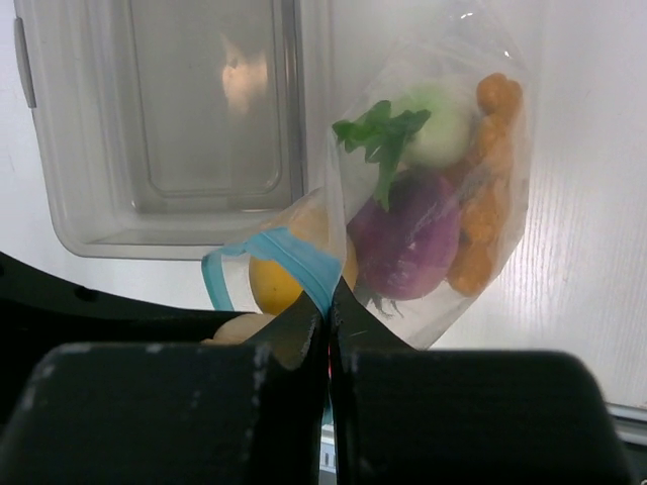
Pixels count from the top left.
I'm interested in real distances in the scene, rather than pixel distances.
Report the point-to-point distance between the spot at (401, 96) and the spot at (131, 159). 35.7 centimeters
Could you estimate how far the spot at (599, 210) is from the camera? 37.4 centimeters
In this picture, how far from the camera is the spot at (155, 101)? 50.1 centimeters
Less than 1.2 centimeters between the lens and the spot at (435, 430)? Yes or no? no
which is nearer, the spot at (131, 159) or the spot at (402, 446) the spot at (402, 446)
How far into the scene is the spot at (401, 96), counting from the camera? 40.5 centimeters
What's the distance from my viewpoint to the spot at (560, 217)? 38.5 centimeters
How much is the distance from the spot at (402, 446) to the spot at (599, 210)? 43.5 centimeters
